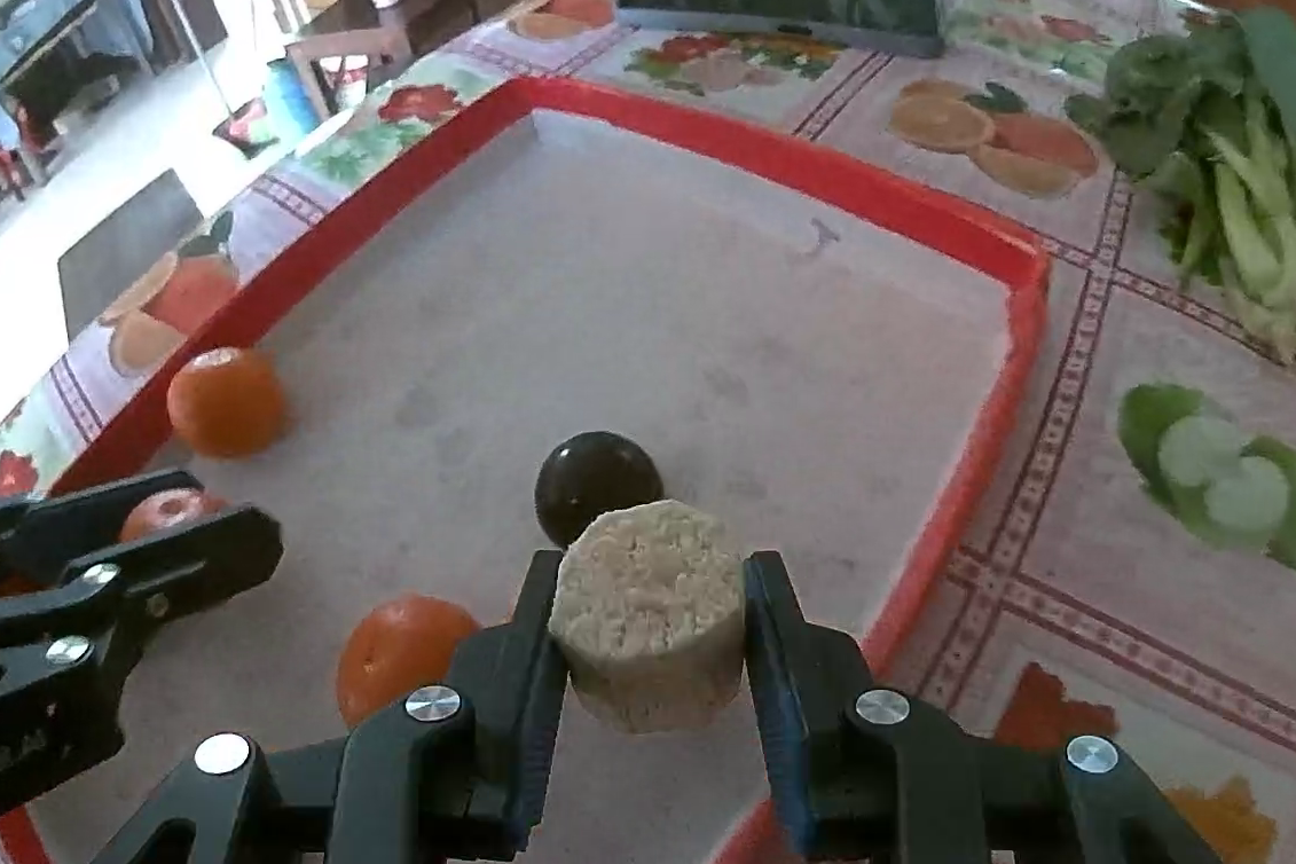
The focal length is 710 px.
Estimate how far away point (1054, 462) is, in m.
0.159
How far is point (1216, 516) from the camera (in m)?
0.141
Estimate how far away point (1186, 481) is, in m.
0.149
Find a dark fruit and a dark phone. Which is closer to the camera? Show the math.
Dark fruit: at (598, 480), depth ≈ 14.8 cm
Dark phone: at (780, 5), depth ≈ 30.7 cm
Depths: 14.8 < 30.7
Closer: dark fruit
